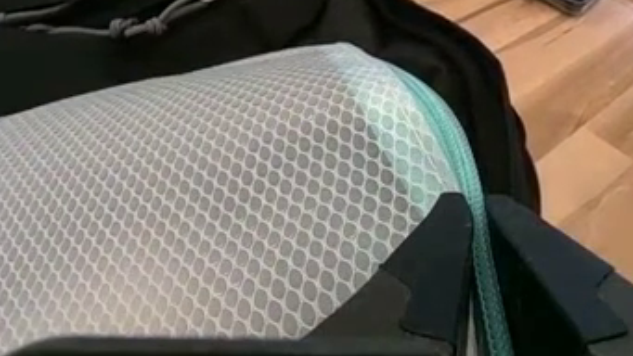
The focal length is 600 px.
### What depth would a depth sensor at the camera report for pixel (567, 191) (centimetres)?
33.7

### What depth would a depth sensor at the camera report for pixel (93, 76) (centimetres)?
33.4

### What depth would a depth sensor at the camera report for pixel (403, 256) (centimetres)?
8.0

### What depth would a depth sensor at the camera report for pixel (544, 165) (centimetres)?
35.0

### What depth would a depth sensor at the camera report for pixel (632, 13) (centimetres)?
47.1

### What depth would a depth sensor at the camera report for pixel (548, 212) (centimetres)?
32.8

